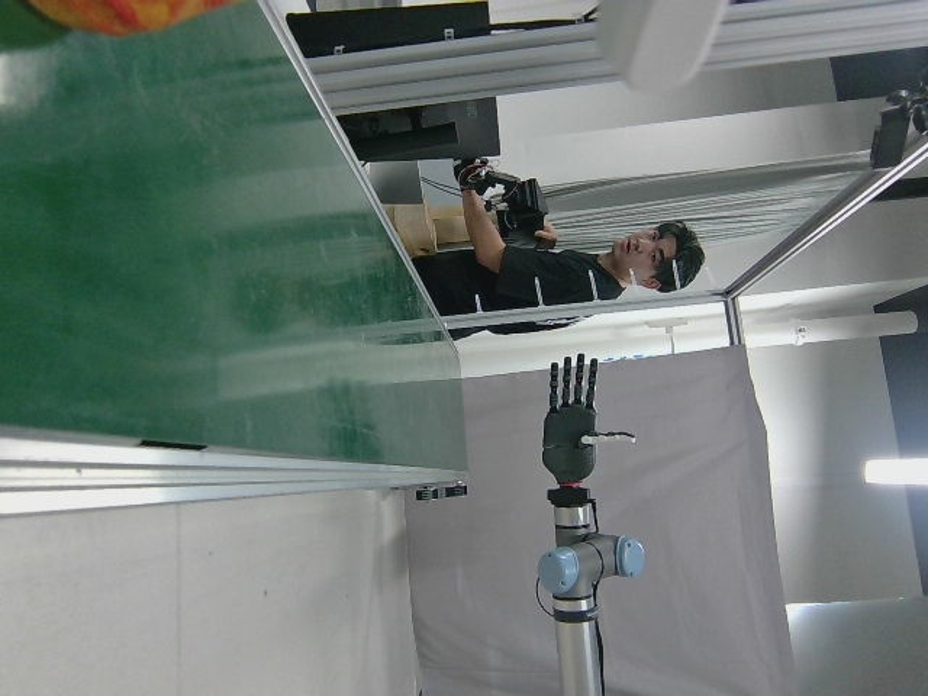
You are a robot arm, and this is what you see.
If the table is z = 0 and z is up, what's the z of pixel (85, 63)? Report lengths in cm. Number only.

0.0

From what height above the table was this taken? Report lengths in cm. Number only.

11.5

